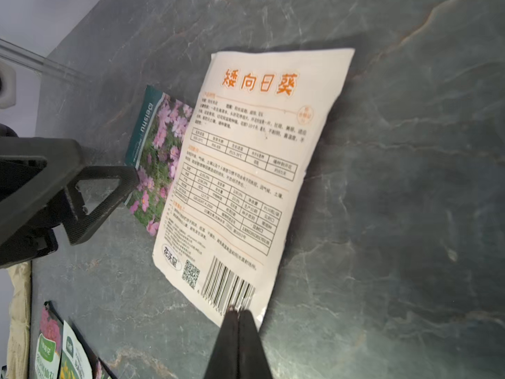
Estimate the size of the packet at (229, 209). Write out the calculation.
Real size ≈ 17.2 cm
Opposite edges: (196, 307), (283, 52)
Size in the image = √((283 - 196)² + (307 - 52)²) = 269 px
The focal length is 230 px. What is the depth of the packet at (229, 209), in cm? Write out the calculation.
Depth = focal length × real size / size in the image = 230 × 17.2 / 269 = 14.7 cm
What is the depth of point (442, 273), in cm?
9.5
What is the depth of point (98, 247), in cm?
29.4
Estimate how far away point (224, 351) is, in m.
0.072
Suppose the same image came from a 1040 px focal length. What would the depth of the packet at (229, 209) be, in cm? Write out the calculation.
Depth = focal length × real size / size in the image = 1040 × 17.2 / 269 = 66.5 cm
